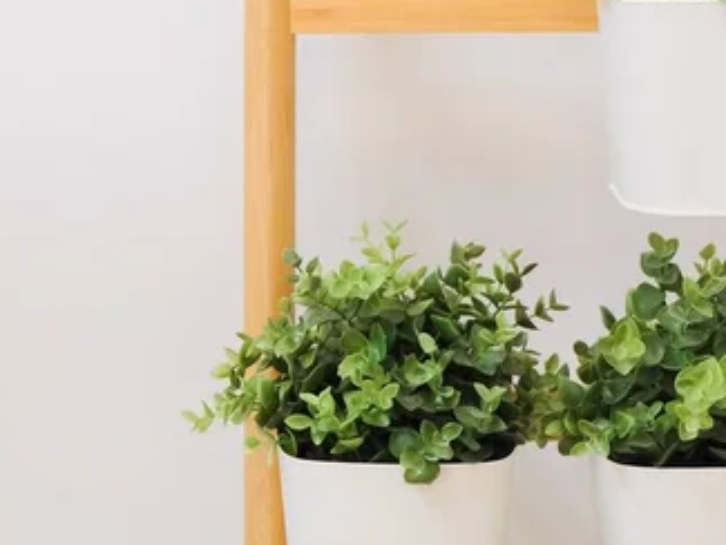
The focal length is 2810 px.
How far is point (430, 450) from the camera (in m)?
1.441
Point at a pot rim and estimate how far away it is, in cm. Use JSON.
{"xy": [724, 1], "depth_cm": 142.6}
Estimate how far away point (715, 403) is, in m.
1.442
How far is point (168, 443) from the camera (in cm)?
166.6
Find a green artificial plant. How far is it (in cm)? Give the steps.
Position in the image: (392, 360)
Edges: (186, 414), (566, 307)
Apparent size = sqrt((566 - 186)**2 + (414 - 307)**2) = 395 px
True size ~ 20.7 cm
Distance from the camera = focal length * true size / apparent size = 2810 * 20.7 / 395 = 147.3 cm
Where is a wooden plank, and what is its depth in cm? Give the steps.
Position in the image: (443, 7)
Edges: (293, 7), (593, 7)
Apparent size = 593 - 293 = 300 px
True size ~ 16.2 cm
Distance from the camera = focal length * true size / apparent size = 2810 * 16.2 / 300 = 151.7 cm
